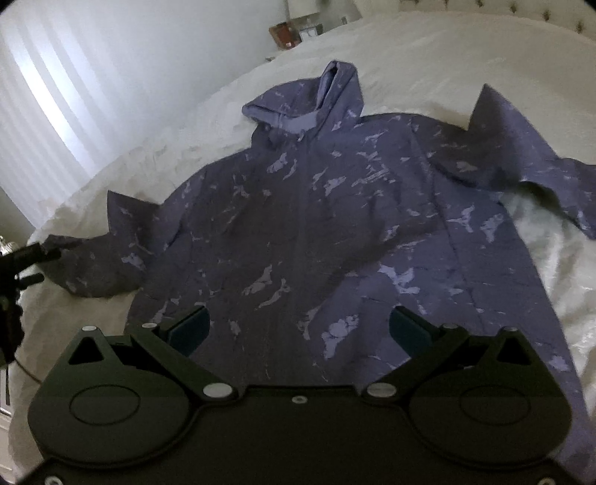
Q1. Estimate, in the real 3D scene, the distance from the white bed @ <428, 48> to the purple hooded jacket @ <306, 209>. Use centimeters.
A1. 63.7

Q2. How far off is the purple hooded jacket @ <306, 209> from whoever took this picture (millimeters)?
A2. 328

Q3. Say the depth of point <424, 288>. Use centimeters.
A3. 21.2

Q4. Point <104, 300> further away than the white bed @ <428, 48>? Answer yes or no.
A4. No

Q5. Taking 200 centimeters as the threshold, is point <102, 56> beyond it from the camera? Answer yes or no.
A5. No

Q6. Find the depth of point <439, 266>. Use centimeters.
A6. 21.8

